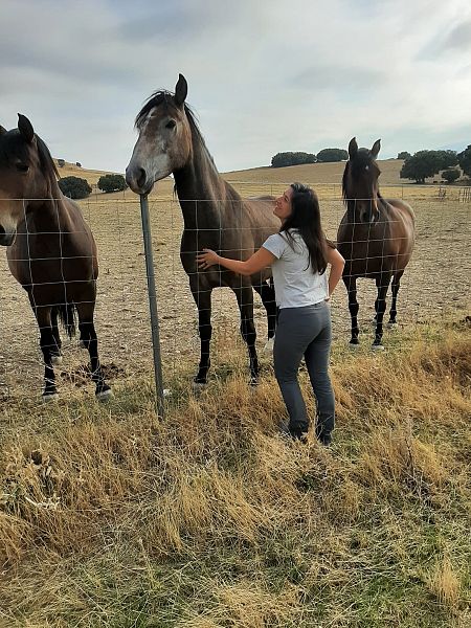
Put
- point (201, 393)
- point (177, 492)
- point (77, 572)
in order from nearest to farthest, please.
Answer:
point (77, 572)
point (177, 492)
point (201, 393)

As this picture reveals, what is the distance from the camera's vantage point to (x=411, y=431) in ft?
10.4

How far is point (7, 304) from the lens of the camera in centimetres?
778

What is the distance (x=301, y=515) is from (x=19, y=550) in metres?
1.51

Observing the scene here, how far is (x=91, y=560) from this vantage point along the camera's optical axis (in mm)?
2297

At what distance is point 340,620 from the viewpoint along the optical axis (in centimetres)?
195

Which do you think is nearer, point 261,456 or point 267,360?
point 261,456

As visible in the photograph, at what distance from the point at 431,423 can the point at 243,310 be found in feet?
6.28

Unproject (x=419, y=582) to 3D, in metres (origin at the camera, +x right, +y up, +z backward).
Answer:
(0.87, -1.27, -2.15)

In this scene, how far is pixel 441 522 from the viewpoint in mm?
2529

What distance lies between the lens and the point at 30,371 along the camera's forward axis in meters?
4.97

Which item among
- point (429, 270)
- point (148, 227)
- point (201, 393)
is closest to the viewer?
point (148, 227)

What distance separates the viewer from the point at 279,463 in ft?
9.43

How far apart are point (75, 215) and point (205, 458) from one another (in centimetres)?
259

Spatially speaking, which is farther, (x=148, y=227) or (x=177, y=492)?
(x=148, y=227)

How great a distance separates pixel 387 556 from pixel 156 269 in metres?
9.00

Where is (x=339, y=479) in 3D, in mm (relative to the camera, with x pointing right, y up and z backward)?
(651, -1036, -2832)

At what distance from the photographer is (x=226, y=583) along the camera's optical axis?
2.12 m

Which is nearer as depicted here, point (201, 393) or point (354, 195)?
point (201, 393)

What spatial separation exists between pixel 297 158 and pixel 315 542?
220 ft

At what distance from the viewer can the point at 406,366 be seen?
427 cm

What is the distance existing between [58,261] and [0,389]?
157 centimetres

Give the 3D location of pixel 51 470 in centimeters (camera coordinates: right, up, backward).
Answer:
(-111, -95, -275)
